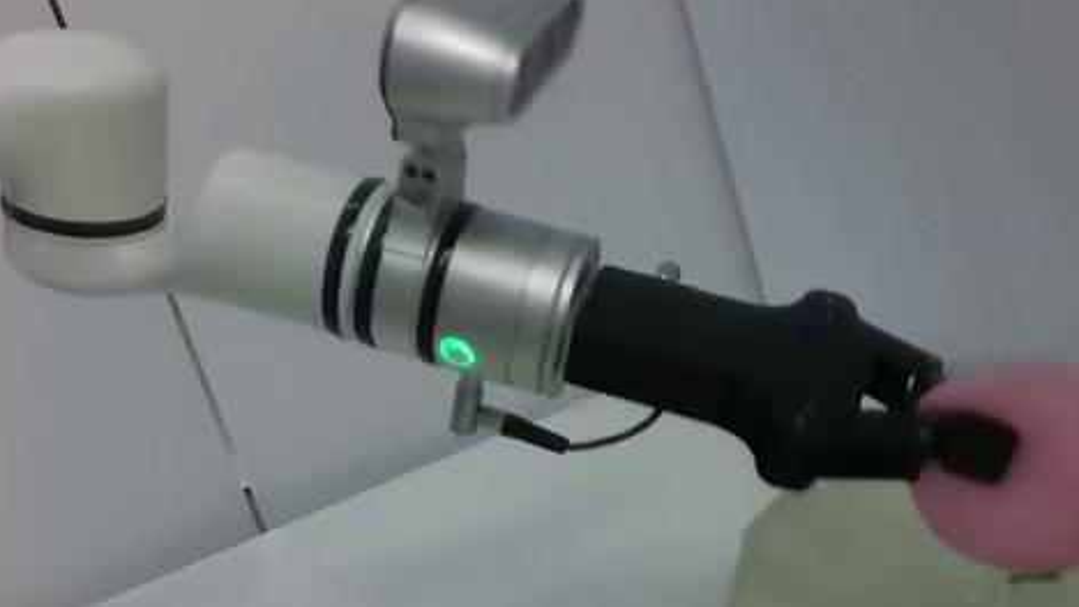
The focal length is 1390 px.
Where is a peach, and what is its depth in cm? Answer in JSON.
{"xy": [1052, 465], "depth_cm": 41.3}
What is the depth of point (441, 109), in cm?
41.2
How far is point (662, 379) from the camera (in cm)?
44.4
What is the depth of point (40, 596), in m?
0.852
